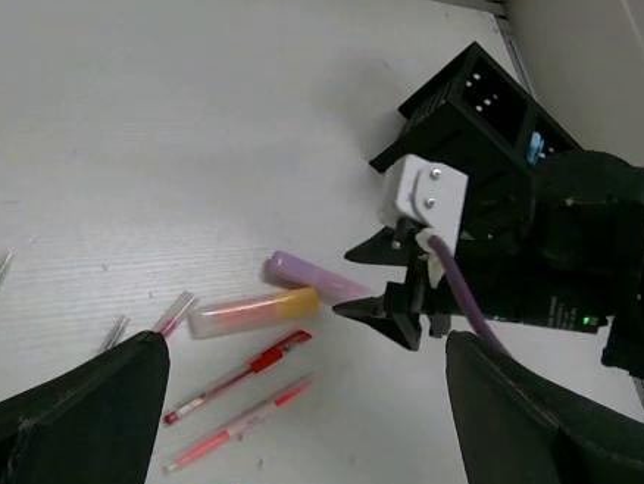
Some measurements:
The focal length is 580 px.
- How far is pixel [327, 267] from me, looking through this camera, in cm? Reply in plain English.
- Looks like 56.3 centimeters.
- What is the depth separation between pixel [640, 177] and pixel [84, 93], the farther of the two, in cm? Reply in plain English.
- Just about 17.4 centimeters.
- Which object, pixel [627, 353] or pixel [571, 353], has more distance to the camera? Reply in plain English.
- It would be pixel [571, 353].
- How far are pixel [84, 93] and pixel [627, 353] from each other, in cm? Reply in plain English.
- Roughly 46.2 centimeters in a straight line.
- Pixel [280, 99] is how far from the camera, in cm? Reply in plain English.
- I'd say 61.1 centimeters.
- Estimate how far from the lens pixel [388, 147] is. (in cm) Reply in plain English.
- Close to 61.7 centimeters.
